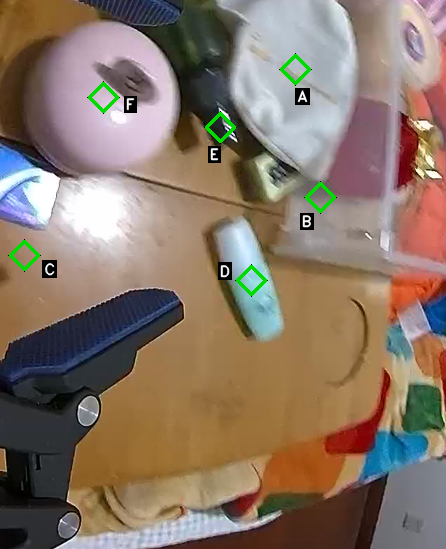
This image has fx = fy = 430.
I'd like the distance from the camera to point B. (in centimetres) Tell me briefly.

Close to 24.1 centimetres.

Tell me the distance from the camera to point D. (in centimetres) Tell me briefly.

Close to 23.5 centimetres.

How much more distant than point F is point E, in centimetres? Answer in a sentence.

My estimate is 5.4 centimetres.

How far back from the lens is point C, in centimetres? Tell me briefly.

17.2 centimetres.

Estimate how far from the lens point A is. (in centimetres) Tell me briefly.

About 21.2 centimetres.

